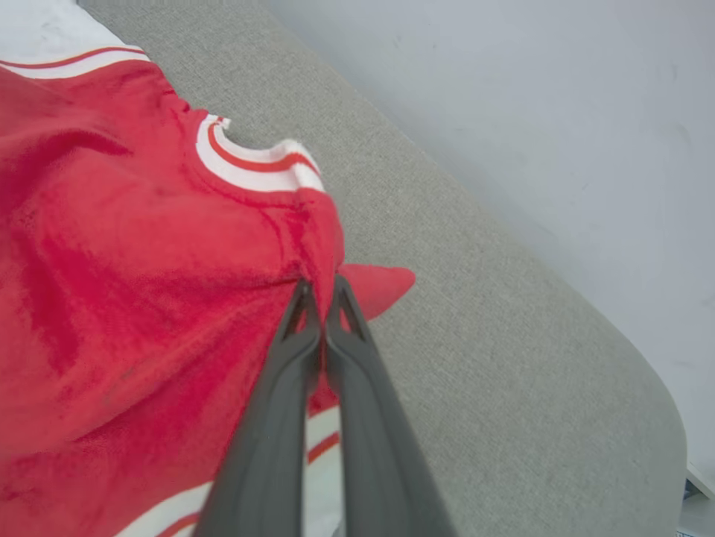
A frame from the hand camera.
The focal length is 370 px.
The distance between the lens and the spot at pixel x=555, y=280 is 13.5 inches.
The scene depth at the spot at pixel x=666, y=468 is 13.2 inches.
A string stretched from the spot at pixel x=602, y=274 to the spot at pixel x=555, y=280 would measure 9.4 inches.
The spot at pixel x=395, y=192 lies at roughly 11.2 inches from the camera.
From the lens, the spot at pixel x=547, y=409 is about 11.2 inches away.
